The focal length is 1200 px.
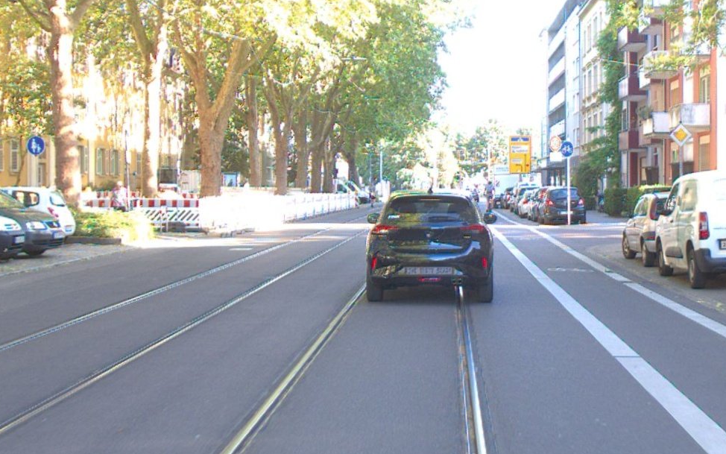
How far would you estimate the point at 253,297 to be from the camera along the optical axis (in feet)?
55.4

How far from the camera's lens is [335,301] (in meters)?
15.9

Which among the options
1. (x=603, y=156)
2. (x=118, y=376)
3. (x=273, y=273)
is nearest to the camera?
(x=118, y=376)

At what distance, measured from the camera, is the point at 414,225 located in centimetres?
1515

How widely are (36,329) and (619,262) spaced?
1448 centimetres

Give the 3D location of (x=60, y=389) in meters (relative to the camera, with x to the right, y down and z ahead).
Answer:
(-2.31, 1.18, 9.53)

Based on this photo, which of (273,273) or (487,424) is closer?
(487,424)

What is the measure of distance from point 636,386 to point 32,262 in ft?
61.7

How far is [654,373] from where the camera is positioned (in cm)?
985

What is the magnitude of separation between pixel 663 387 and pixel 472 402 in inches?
66.5

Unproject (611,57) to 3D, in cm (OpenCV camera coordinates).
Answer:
(1536, -998, 7325)

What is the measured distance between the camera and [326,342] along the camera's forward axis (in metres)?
12.1

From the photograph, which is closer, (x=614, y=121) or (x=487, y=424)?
(x=487, y=424)

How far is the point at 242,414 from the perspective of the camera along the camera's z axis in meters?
8.28

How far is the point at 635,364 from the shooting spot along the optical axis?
10404mm

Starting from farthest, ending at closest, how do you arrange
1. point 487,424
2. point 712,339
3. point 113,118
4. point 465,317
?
1. point 113,118
2. point 465,317
3. point 712,339
4. point 487,424

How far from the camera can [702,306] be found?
15746 millimetres

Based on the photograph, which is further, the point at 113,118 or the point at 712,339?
the point at 113,118

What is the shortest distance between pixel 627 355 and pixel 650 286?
8.60 meters

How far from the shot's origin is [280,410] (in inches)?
339

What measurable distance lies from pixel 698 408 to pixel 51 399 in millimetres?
4688

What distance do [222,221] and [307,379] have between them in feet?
120

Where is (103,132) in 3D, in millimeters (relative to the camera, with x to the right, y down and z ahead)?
(-16408, -5757, 78256)
